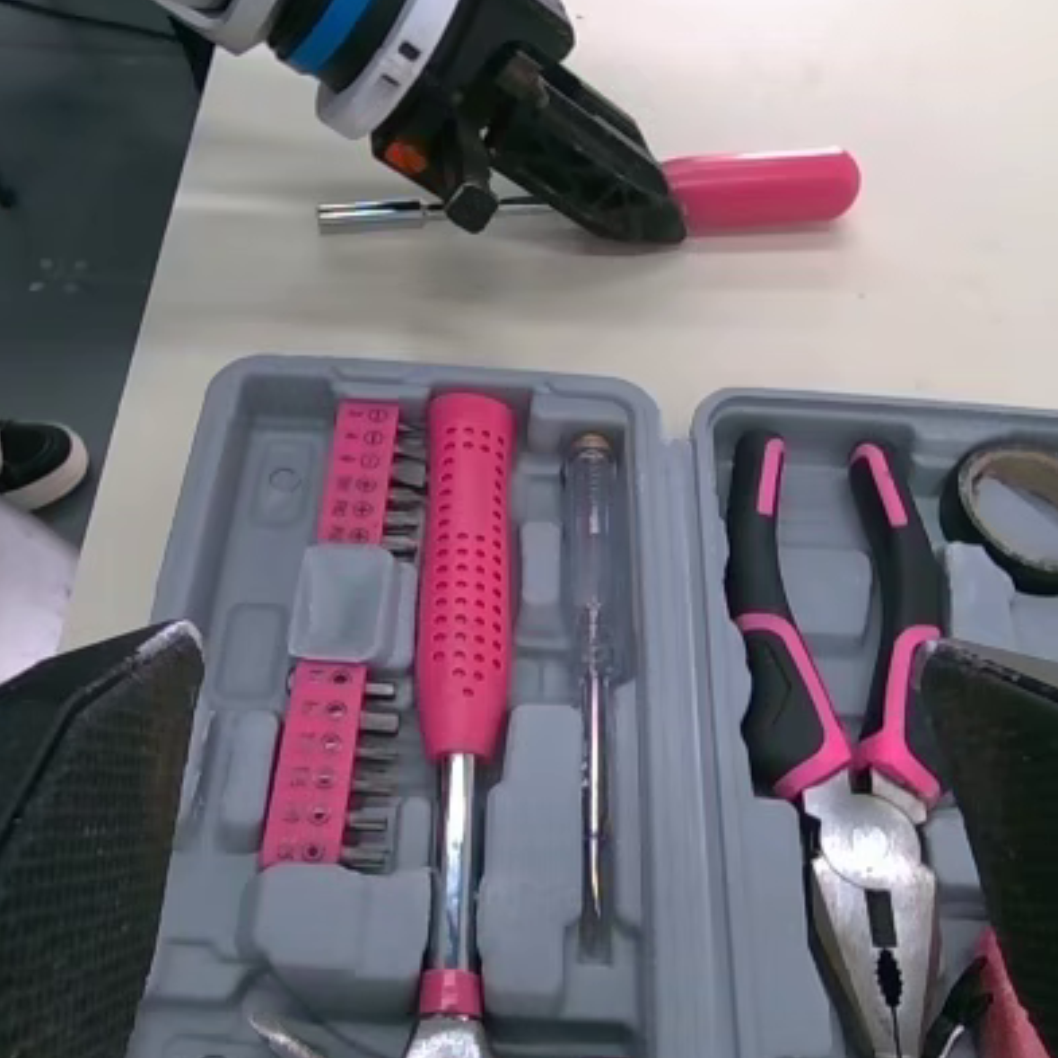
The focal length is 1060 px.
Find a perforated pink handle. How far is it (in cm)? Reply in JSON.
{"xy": [469, 432], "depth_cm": 27.0}
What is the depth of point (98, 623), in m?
0.256
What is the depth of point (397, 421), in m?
0.275
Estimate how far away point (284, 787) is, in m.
0.218
